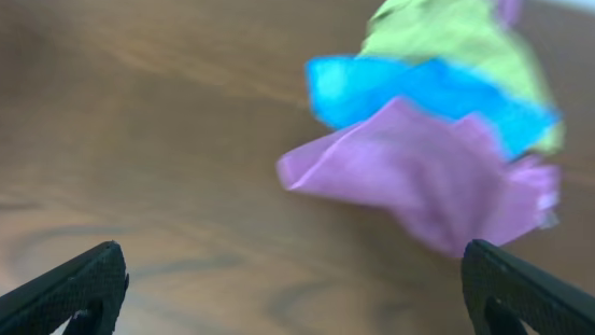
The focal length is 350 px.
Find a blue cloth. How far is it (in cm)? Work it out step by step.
Location: (354, 83)
Edge pixels: (308, 80), (557, 122)
Apparent size = √((557 - 308)² + (122 - 80)²) = 253 px
Physical size ≈ 28.4 cm
Depth = focal length · physical size / apparent size = 350 · 28.4 / 253 = 39.3 cm
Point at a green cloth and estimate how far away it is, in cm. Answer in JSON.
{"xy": [434, 22], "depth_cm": 43.7}
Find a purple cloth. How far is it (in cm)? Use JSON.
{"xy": [410, 164], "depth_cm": 34.4}
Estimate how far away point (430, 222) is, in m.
0.34
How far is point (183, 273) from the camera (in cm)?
31.2
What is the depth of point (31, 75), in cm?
39.0
